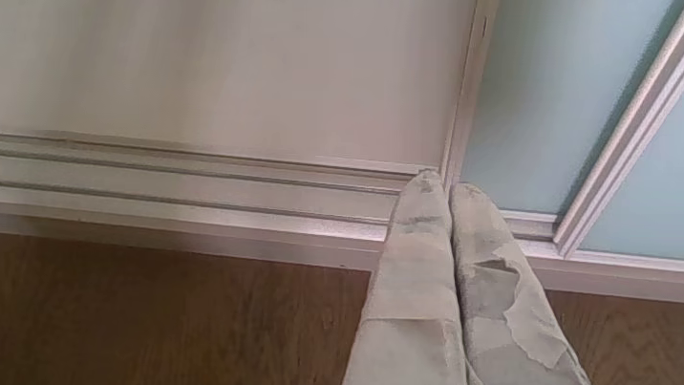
How far is pixel x=156, y=116 from where the picture was taken?
=> The depth at pixel x=156, y=116 is 754 millimetres.
Does pixel x=473, y=150 or pixel x=235, y=11 sit farther from the camera?
=> Looking at pixel x=473, y=150 and pixel x=235, y=11, the one further back is pixel x=235, y=11.
Depth estimate for pixel x=378, y=123, please.
=> The z-distance from the camera to pixel x=378, y=123 is 737 millimetres.
Give an estimate of the distance between pixel x=235, y=11 and pixel x=337, y=100.
=> Pixel x=235, y=11 and pixel x=337, y=100 sit about 195 millimetres from each other.
Depth reading at pixel x=625, y=376?
=> From where the picture was taken, pixel x=625, y=376 is about 670 millimetres away.
